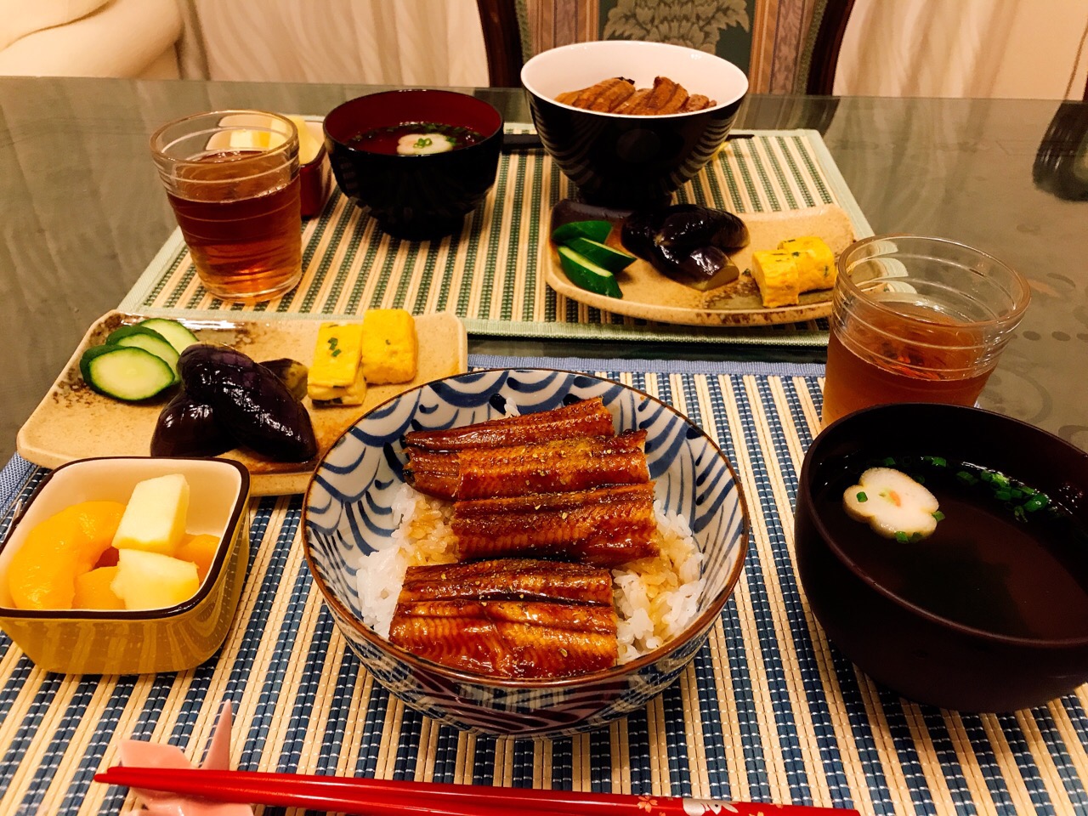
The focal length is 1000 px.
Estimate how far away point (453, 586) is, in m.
0.317
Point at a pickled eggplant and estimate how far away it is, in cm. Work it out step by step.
Position in the image: (248, 401)
Endpoints: (185, 350), (314, 455)
Apparent size = sqrt((314 - 185)**2 + (455 - 350)**2) = 166 px
Physical size ~ 6.4 cm
Distance = focal length * physical size / apparent size = 1000 * 6.4 / 166 = 38.6 cm
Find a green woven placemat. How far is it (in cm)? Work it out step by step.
Position in the image: (512, 251)
Endpoints: (121, 305), (855, 206)
Apparent size = sqrt((855 - 121)**2 + (305 - 206)**2) = 741 px
Physical size ~ 39.5 cm
Distance = focal length * physical size / apparent size = 1000 * 39.5 / 741 = 53.3 cm
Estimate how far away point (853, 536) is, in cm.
32.9
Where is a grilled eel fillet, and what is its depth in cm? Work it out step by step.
Position in the image: (529, 467)
Endpoints: (405, 478), (644, 458)
Apparent size = sqrt((644 - 405)**2 + (478 - 458)**2) = 240 px
Physical size ~ 8.3 cm
Distance = focal length * physical size / apparent size = 1000 * 8.3 / 240 = 34.6 cm
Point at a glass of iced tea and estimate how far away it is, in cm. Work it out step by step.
Position in the image: (916, 322)
Endpoints: (827, 370), (1017, 272)
Apparent size = sqrt((1017 - 827)**2 + (370 - 272)**2) = 214 px
Physical size ~ 8.4 cm
Distance = focal length * physical size / apparent size = 1000 * 8.4 / 214 = 39.3 cm
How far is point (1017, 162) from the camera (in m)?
0.633
